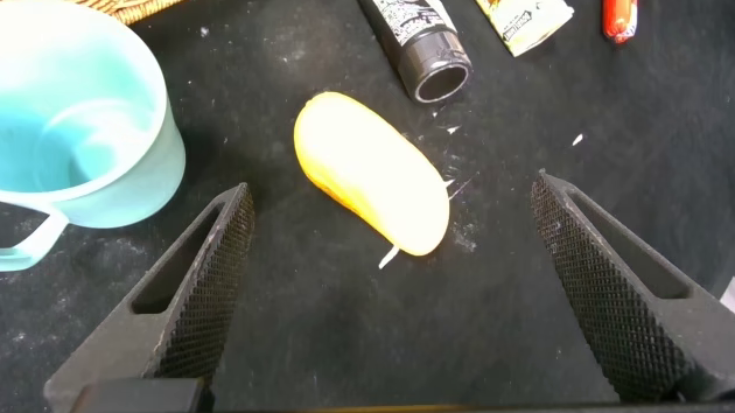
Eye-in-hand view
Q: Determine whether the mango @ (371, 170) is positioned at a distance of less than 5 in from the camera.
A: nope
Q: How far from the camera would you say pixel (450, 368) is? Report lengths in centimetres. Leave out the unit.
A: 25.6
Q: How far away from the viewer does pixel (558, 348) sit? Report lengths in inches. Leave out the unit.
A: 11.3
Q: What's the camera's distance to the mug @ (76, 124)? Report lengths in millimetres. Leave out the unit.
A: 205
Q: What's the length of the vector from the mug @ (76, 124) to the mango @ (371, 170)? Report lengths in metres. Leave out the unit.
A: 0.167
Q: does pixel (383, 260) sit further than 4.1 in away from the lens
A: yep
